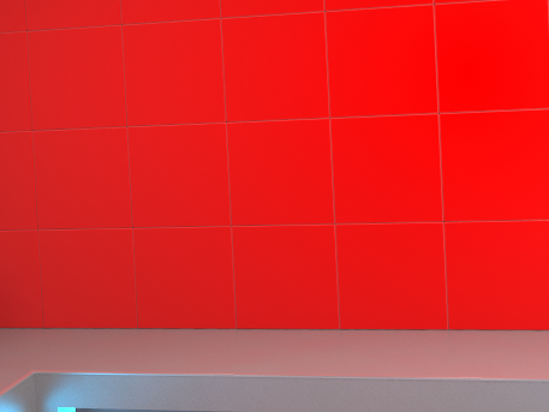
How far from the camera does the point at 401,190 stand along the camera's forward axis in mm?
4985

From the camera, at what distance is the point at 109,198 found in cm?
524

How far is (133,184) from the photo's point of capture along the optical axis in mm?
5211

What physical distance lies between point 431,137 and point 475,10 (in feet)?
2.00

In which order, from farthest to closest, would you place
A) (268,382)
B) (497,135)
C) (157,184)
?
1. (157,184)
2. (497,135)
3. (268,382)

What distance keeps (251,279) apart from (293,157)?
0.62m

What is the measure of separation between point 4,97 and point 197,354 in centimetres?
166

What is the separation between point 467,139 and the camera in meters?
4.90

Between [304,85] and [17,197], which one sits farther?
[17,197]

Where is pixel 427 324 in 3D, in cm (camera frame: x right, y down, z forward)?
(70, 54, 504)

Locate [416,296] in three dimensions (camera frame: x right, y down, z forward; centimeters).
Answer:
(65, 41, 503)

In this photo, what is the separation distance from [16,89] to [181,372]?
1.76 m

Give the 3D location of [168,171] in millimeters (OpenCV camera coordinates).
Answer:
(-515, -170, 5171)

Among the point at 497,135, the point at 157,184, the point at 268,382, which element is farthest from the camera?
the point at 157,184

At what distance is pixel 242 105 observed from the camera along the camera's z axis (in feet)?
16.6

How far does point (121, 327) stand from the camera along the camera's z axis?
531 centimetres

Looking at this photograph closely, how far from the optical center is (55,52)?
520 cm

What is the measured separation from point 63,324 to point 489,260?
2.11 meters

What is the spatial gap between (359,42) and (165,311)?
161cm

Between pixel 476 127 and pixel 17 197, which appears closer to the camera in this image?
pixel 476 127

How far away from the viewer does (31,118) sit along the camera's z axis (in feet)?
17.3

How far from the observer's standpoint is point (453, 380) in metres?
4.24

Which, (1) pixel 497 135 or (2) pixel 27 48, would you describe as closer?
(1) pixel 497 135
